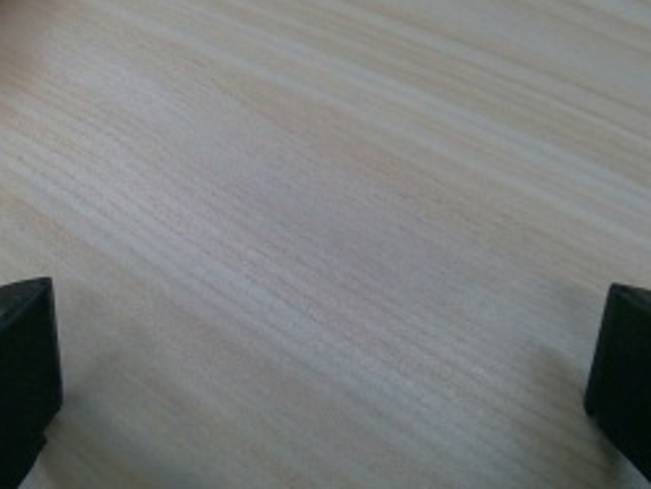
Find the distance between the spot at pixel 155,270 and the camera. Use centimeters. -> The depth is 10.6 centimeters.
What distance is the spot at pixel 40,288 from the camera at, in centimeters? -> 7.5 centimeters, roughly.
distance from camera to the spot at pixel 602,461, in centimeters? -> Approximately 9.8 centimeters.
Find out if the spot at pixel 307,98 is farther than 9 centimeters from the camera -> Yes.
